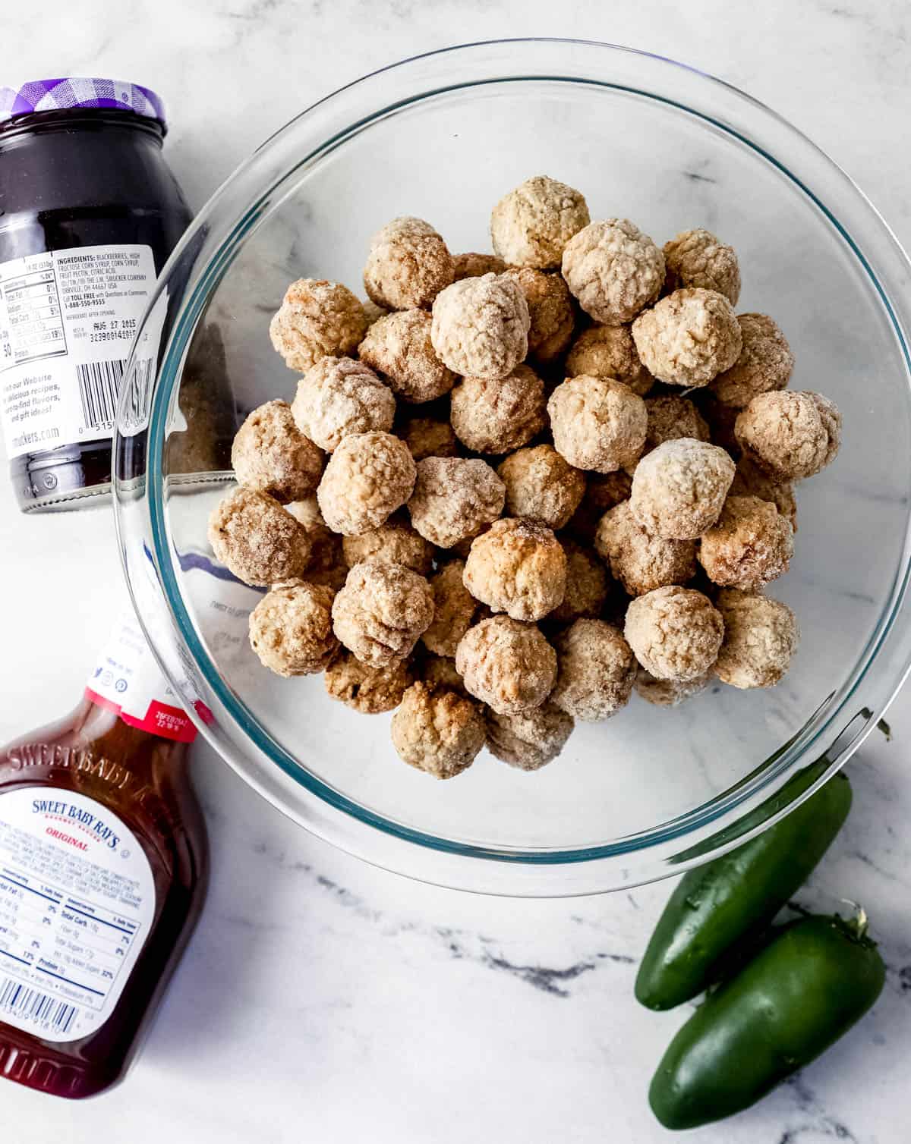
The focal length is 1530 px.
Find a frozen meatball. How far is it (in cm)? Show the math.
Position in the image: (382, 611)
Edge pixels: (357, 657), (405, 567)
Size in pixels = √((405 − 357)² + (657 − 567)²) = 102 px
True size ≈ 2.7 cm
Distance = focal length × true size / size in pixels = 1530 × 2.7 / 102 = 40.5 cm
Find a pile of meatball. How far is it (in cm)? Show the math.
Position in the image: (525, 483)
Edge pixels: (250, 616), (791, 369)
Size in pixels = √((791 − 250)² + (616 − 369)²) = 595 px
True size ≈ 16.5 cm
Distance = focal length × true size / size in pixels = 1530 × 16.5 / 595 = 42.4 cm
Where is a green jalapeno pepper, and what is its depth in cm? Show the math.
Position in the image: (739, 895)
Edge pixels: (640, 1000), (846, 778)
Size in pixels = √((846 − 640)² + (1000 − 778)²) = 303 px
True size ≈ 10.2 cm
Distance = focal length × true size / size in pixels = 1530 × 10.2 / 303 = 51.5 cm
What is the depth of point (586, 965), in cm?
53.4
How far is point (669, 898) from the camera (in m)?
0.534
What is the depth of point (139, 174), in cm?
47.3
